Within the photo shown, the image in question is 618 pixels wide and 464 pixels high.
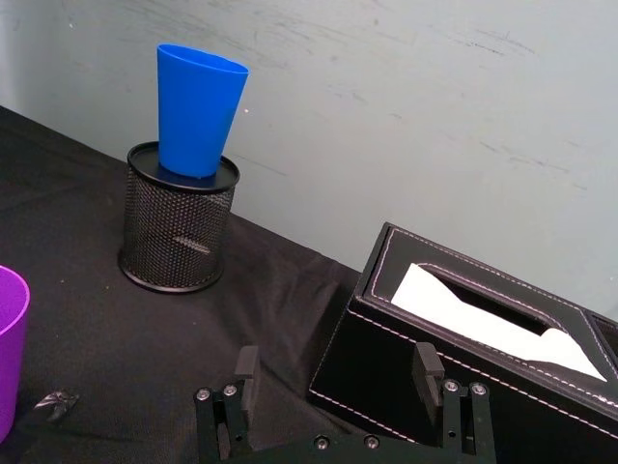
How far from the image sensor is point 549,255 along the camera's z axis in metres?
0.65

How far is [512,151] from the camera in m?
0.61

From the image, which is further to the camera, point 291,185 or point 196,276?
point 291,185

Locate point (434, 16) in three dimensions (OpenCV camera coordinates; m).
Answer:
(0.189, -0.325, 0.568)

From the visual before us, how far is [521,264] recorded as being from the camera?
0.67 meters

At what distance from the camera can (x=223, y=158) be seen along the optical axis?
1.059 ft

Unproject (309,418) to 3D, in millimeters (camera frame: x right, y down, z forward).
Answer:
(1, 121, 247)

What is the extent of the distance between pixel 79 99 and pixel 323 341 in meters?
0.82

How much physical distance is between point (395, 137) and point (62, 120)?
2.454ft

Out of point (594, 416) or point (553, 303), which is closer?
point (594, 416)

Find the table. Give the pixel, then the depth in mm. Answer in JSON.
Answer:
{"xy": [145, 358], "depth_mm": 250}

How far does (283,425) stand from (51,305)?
0.587 feet

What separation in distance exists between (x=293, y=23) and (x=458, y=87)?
0.953 feet

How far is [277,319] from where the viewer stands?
1.046 ft

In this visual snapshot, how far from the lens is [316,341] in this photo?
30.9 centimetres

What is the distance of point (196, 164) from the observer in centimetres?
28.0

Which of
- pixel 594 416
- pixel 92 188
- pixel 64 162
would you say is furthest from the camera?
pixel 64 162

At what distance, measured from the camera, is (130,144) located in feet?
2.72
